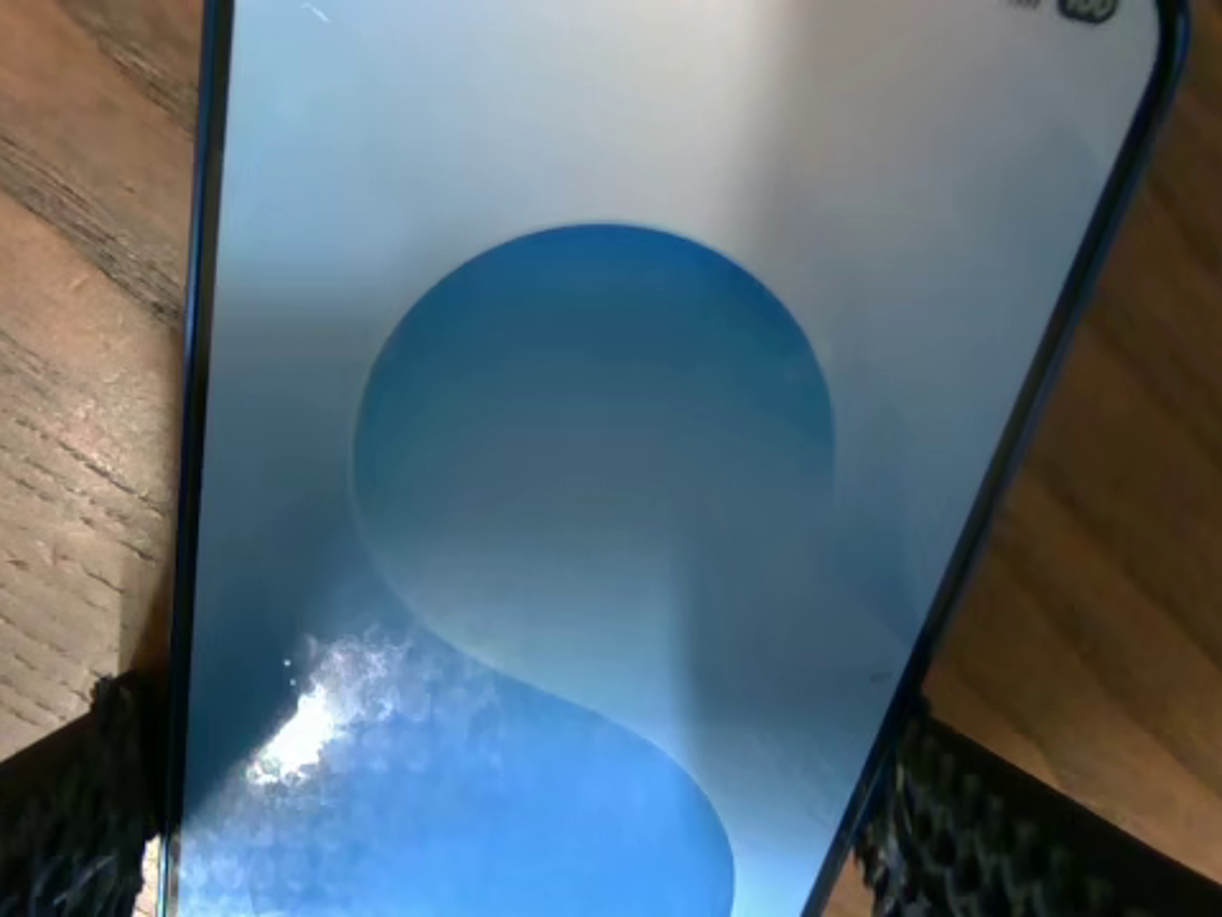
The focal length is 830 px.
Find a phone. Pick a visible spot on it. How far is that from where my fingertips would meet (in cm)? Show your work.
Where the fingertips would meet: pixel (502, 752), depth: about 9.5 cm
Phone: pixel (647, 255), depth: about 7.7 cm
Ahead = object depth - fingertip depth = 7.7 - 9.5 = -1.8 cm
Right of the fingertips: about 1.4 cm
Down from the fingertips: about -5.3 cm
Total distance = sqrt(ahead^2 + right^2 + down^2) = sqrt((-1.8)^2 + 1.4^2 + (-5.3)^2) = 5.8 cm
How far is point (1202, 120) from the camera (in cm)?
7.5
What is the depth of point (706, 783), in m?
0.095
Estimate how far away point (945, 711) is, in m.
0.097
